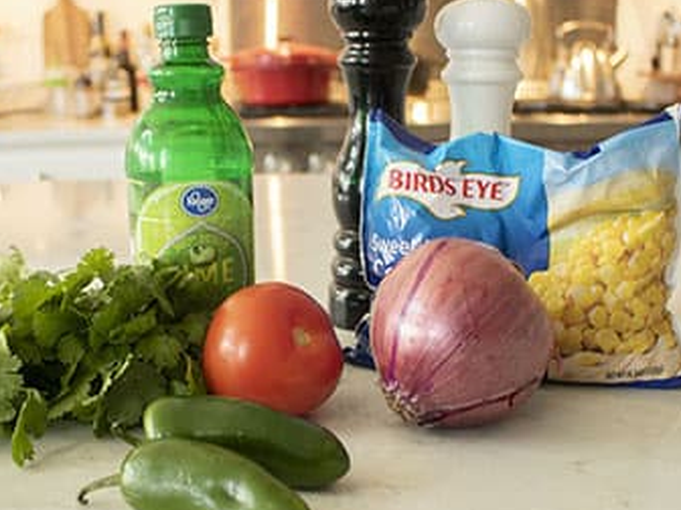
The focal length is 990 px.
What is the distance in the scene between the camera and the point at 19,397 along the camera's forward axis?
0.61 m

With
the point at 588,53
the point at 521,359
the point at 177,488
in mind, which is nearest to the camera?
the point at 177,488

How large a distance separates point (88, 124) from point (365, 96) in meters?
2.25

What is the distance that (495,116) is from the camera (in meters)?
0.84

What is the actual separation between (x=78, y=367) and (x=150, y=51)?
2.72 meters

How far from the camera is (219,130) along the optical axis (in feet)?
2.42

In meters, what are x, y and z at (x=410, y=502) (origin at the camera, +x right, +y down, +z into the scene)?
(0.04, 0.14, 0.54)

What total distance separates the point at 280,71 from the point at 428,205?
6.79ft

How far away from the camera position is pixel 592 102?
2.86 meters

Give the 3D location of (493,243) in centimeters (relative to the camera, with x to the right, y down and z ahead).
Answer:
(11, -1, 73)

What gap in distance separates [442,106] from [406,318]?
245 centimetres

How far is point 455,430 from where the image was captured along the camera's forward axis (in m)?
0.64

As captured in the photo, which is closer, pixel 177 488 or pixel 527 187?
pixel 177 488

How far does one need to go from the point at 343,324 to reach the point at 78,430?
0.29m

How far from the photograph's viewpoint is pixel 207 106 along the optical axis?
2.41 feet

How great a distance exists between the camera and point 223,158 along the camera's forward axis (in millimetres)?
740

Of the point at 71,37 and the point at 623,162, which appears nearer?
the point at 623,162

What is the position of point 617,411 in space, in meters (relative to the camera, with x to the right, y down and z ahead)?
(0.19, 0.11, 0.68)

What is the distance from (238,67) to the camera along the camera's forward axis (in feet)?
9.10

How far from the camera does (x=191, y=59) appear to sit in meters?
0.71

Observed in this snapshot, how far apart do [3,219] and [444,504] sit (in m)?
1.03

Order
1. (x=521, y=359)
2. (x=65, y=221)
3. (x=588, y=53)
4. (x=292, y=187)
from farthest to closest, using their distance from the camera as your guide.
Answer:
(x=588, y=53)
(x=292, y=187)
(x=65, y=221)
(x=521, y=359)

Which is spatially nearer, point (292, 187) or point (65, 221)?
point (65, 221)
